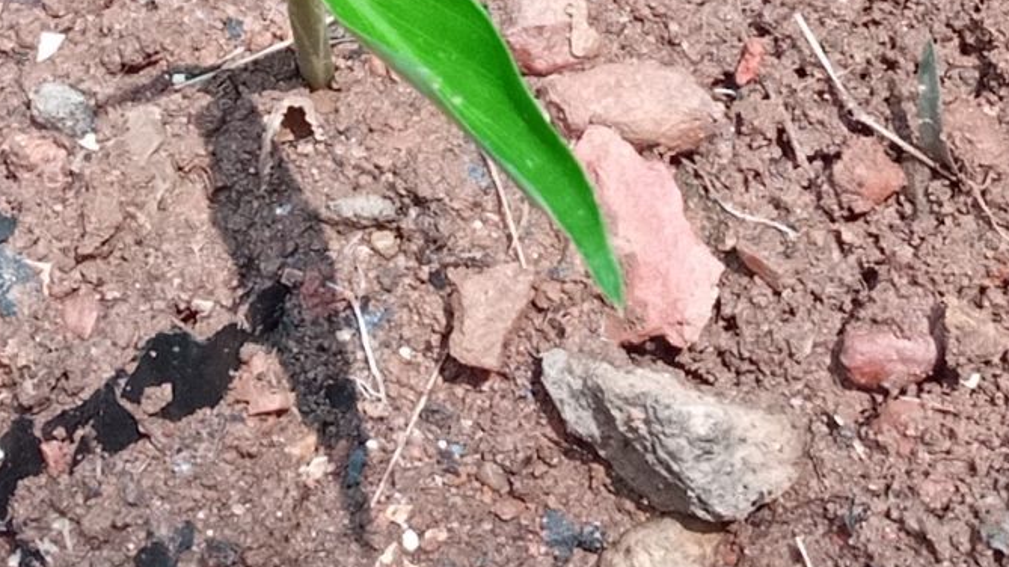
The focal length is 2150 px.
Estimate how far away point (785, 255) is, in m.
0.425
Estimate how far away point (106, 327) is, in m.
0.425
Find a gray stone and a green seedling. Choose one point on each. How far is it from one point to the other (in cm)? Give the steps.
Gray stone: at (674, 436), depth ~ 40.0 cm
Green seedling: at (414, 27), depth ~ 36.3 cm
Difference in the image plane ~ 9.2 cm
Depth difference = 40.0 - 36.3 = 3.7 cm
Straight-line distance = sqrt(difference in the image plane**2 + depth difference**2) = sqrt(9.2**2 + 3.7**2) = 9.9 cm
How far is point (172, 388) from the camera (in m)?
0.421
